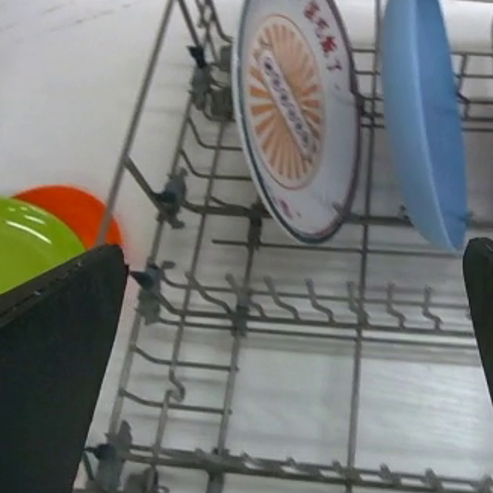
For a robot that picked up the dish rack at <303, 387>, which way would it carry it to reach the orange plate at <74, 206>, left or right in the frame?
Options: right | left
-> left
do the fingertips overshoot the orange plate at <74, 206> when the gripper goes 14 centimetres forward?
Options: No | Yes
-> No
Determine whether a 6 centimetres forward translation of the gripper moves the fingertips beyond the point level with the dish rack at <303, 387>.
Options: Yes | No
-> No
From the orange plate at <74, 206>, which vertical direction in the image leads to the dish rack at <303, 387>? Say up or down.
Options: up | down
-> down
